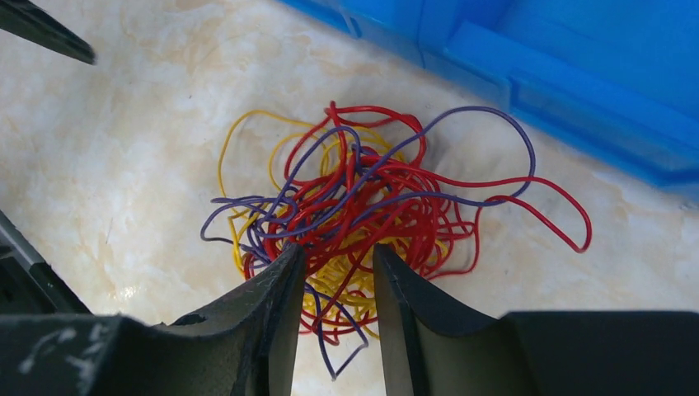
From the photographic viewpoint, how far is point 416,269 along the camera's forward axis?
0.594 ft

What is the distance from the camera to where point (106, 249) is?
0.267m

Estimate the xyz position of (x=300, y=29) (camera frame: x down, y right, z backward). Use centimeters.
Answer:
(-10.9, -3.1, -22.6)

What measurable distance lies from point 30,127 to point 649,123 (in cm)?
42.5

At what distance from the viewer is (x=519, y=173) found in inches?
7.05

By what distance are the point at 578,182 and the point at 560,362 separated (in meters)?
0.168

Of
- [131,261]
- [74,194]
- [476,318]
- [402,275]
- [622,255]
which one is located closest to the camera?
[476,318]

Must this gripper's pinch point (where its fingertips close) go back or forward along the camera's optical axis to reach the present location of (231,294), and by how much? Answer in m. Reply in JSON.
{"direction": "back", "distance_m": 0.057}

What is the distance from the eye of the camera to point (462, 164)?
188 millimetres

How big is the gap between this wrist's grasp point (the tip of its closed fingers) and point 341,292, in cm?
3.9

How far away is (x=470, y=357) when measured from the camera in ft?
0.151

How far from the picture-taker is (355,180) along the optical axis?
0.575 feet

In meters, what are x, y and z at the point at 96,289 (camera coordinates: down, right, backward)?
(0.067, -0.192, -0.267)

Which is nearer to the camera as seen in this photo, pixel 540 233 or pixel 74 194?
pixel 540 233

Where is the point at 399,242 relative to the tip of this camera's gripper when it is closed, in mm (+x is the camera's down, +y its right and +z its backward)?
(1, 29, -32)

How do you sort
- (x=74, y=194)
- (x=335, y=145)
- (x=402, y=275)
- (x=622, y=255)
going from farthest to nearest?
(x=74, y=194) > (x=335, y=145) > (x=622, y=255) > (x=402, y=275)

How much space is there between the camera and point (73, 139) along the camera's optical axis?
0.944 ft

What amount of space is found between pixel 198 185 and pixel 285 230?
0.099 meters

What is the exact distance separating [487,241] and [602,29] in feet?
0.381

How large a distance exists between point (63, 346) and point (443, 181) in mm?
167

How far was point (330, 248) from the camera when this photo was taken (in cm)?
16.9

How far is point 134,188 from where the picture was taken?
0.859 feet

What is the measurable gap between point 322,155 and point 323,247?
68 millimetres

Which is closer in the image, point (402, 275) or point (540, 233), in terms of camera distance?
point (402, 275)

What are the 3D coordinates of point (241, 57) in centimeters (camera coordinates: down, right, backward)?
(-9.6, -7.3, -23.9)

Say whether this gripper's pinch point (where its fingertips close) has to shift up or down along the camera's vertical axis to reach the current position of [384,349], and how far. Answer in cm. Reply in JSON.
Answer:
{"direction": "down", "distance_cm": 2.6}

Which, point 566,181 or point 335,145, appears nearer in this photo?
point 566,181
